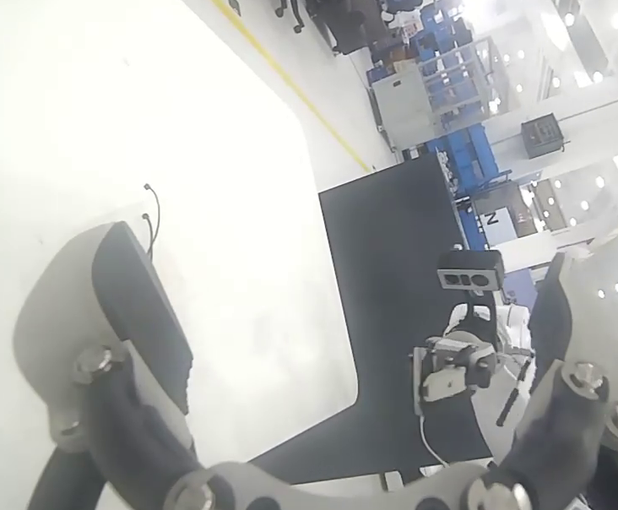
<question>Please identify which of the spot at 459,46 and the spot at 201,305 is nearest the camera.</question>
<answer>The spot at 201,305.</answer>
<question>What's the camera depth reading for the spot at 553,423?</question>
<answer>~7.1 cm.</answer>
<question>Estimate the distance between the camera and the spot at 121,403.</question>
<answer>~7.5 cm.</answer>
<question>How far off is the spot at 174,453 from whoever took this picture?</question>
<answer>~7.4 cm.</answer>
